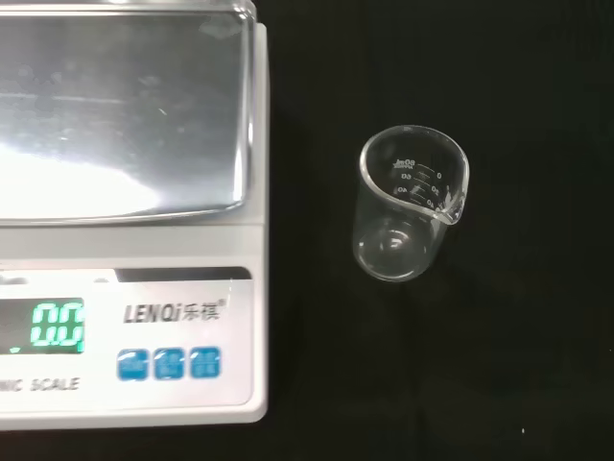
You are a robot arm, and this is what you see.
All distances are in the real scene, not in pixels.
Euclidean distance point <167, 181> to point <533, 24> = 33.9 centimetres
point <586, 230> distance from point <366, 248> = 14.2 centimetres
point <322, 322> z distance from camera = 31.7 centimetres
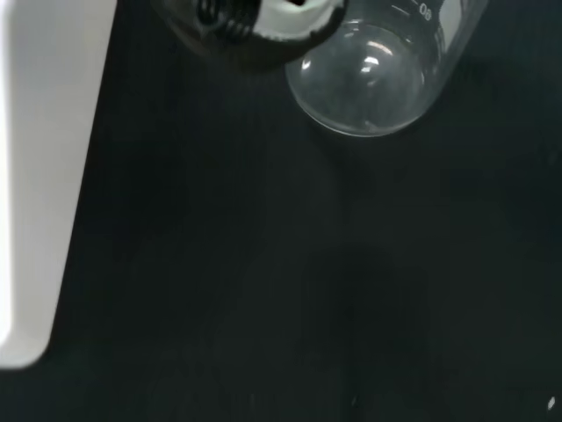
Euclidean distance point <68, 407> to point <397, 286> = 9.2 centimetres
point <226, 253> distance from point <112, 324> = 3.6 centimetres
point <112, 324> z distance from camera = 14.4 centimetres
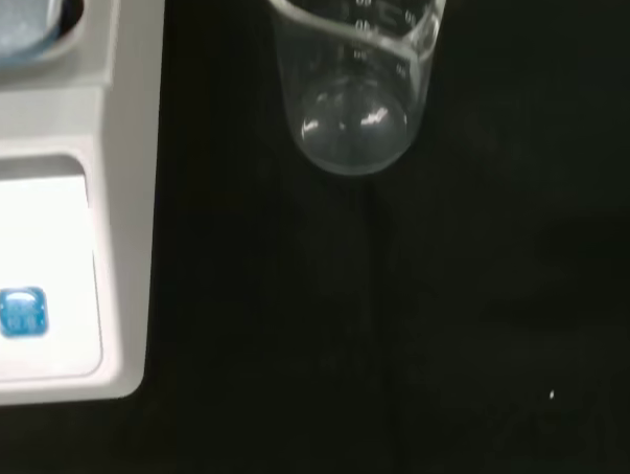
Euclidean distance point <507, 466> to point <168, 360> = 10.9 centimetres
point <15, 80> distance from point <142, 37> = 5.2 centimetres
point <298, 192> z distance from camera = 23.2 centimetres
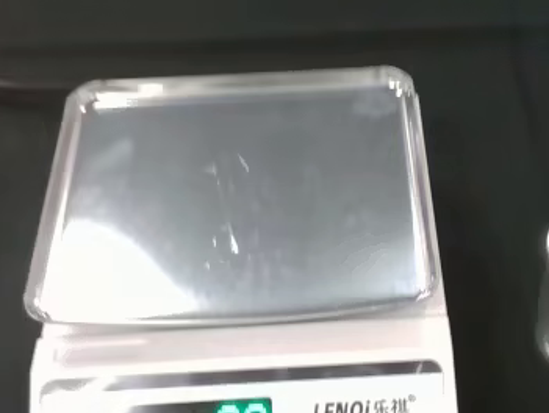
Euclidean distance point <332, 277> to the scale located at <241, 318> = 4.5 centimetres
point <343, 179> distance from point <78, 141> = 13.7 centimetres
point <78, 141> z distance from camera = 49.8 centimetres
